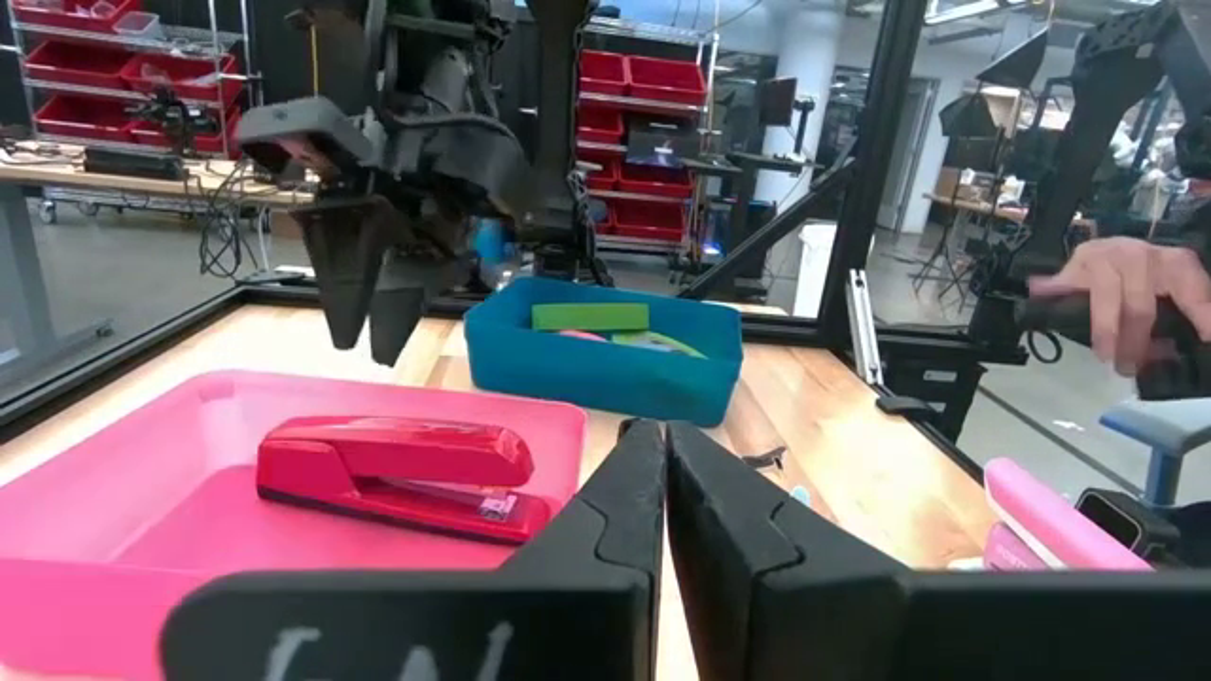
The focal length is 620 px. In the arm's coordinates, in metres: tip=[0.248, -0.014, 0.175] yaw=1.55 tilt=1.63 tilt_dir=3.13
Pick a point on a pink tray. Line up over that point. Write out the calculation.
Pink tray: at (114, 494)
Spot straight below the gripper: below the image
Error right in the image ~ -0.259 m
Error up in the image ~ 0.187 m
Image right, in the arm's axes = (cos(yaw), sin(yaw)) = (cos(1.55), sin(1.55)) = (0.021, 1.000)
Image up, in the arm's axes = (-sin(yaw), cos(yaw)) = (-1.000, 0.021)
Move = error right * image right + error up * image up = -0.259 * (0.021, 1.000) + 0.187 * (-1.000, 0.021) = (-0.192, -0.255) m
New position = tip + move = (0.248, -0.014) + (-0.192, -0.255) = (0.056, -0.269) m
Length of the move = sqrt((-0.192)**2 + (-0.255)**2) = 0.319 m
Lined up already (within 0.02 m)? 0.319 >= 0.02, so no
